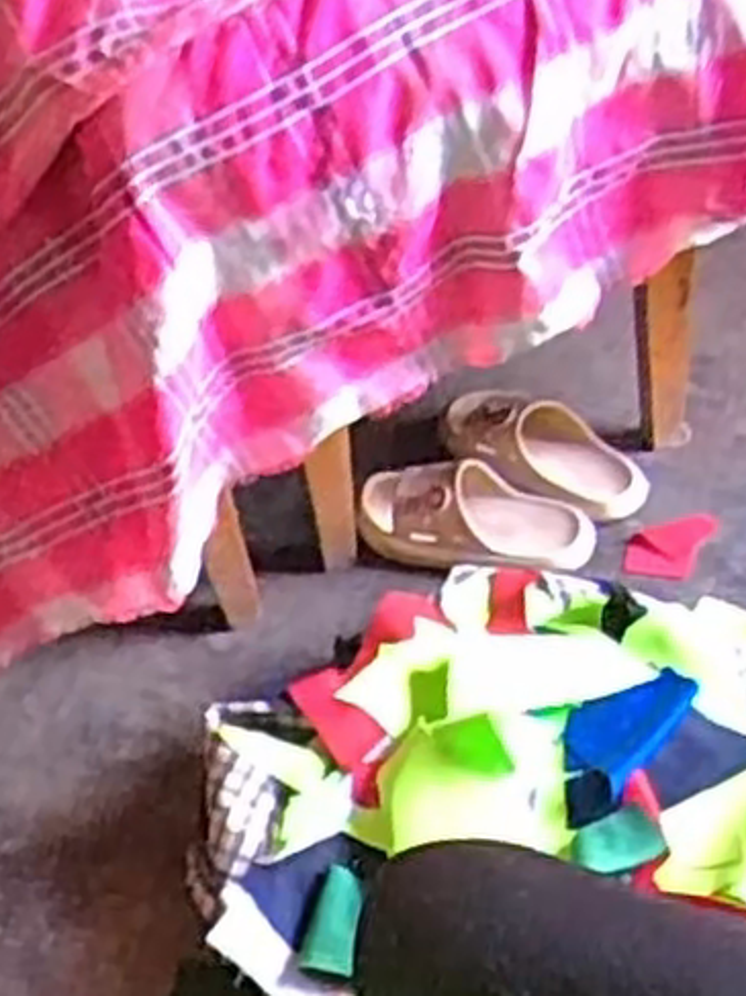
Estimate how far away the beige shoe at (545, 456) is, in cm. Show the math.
Opposite edges: (451, 402), (648, 499)
Physical size across the view: about 21.3 cm
Size in the image = sqrt((648 - 451)^2 + (499 - 402)^2) = 220 px
Focal length: about 1420 px
Distance from the camera = focal length * physical size / size in the image = 1420 * 21.3 / 220 = 137.5 cm
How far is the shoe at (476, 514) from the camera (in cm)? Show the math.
Opposite edges: (357, 519), (594, 523)
Physical size across the view: about 22.0 cm
Size in the image = sqrt((594 - 357)^2 + (523 - 519)^2) = 237 px
Distance from the camera = focal length * physical size / size in the image = 1420 * 22.0 / 237 = 131.8 cm
